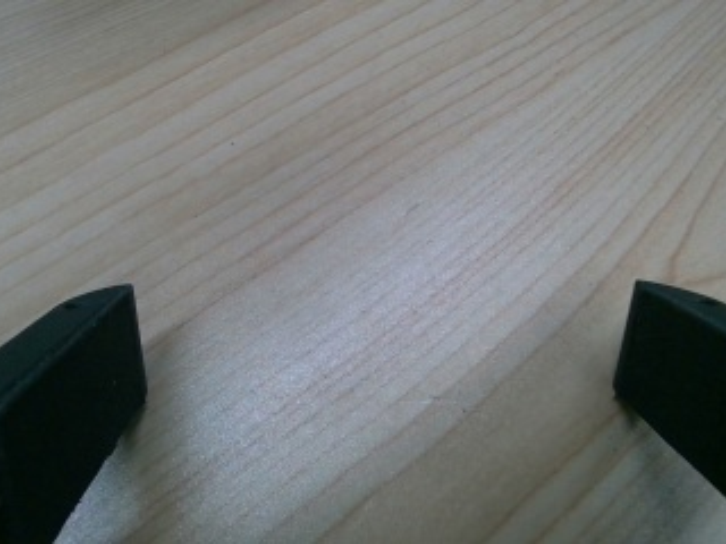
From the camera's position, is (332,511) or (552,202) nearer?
(332,511)

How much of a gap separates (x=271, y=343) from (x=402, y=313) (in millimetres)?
31

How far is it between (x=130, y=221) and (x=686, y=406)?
0.400 ft

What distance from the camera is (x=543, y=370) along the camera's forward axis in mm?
113

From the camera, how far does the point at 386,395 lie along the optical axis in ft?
0.353

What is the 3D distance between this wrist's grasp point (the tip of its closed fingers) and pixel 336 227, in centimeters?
2.4

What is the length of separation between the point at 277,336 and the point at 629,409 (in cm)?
7.8

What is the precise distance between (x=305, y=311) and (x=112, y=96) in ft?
0.291

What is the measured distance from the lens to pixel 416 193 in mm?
132

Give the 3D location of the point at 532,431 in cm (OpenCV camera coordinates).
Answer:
(3.5, 3.4, 10.7)

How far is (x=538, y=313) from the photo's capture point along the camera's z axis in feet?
0.391

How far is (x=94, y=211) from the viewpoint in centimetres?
12.2

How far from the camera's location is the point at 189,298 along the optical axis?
0.375 ft

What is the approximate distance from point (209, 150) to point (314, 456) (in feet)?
0.280

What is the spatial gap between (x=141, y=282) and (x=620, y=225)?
122 mm

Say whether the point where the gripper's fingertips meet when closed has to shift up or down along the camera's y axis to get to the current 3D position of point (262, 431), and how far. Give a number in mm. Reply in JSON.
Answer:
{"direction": "down", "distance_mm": 26}

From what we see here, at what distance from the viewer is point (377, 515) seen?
0.318ft

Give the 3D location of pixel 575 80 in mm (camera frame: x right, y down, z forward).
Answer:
(64, -58, 154)

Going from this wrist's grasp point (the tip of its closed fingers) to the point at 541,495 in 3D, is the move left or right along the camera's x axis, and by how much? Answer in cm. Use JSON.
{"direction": "right", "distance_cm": 3.4}

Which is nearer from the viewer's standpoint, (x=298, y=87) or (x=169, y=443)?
(x=169, y=443)

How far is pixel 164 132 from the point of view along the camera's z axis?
0.442 feet

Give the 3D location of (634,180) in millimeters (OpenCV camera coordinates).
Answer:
(73, -25, 139)

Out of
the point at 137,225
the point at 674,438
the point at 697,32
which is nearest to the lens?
the point at 674,438

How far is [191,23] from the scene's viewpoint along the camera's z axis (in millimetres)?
155

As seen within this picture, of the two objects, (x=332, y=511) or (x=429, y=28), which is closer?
(x=332, y=511)

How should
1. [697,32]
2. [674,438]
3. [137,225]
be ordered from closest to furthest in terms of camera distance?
[674,438] → [137,225] → [697,32]

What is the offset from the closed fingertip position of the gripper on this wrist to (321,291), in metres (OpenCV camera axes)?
(-0.011, -0.003, 0.004)
